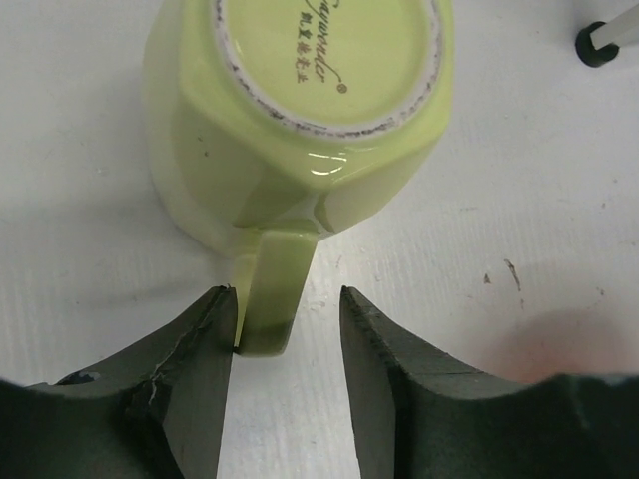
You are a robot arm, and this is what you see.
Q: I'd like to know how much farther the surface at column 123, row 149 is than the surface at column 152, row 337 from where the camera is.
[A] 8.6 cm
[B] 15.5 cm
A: A
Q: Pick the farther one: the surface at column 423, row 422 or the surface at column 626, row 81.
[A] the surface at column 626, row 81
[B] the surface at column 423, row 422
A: A
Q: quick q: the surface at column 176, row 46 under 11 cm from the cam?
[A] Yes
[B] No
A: A
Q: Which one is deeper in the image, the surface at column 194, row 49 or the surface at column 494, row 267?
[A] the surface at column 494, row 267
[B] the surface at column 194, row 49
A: A
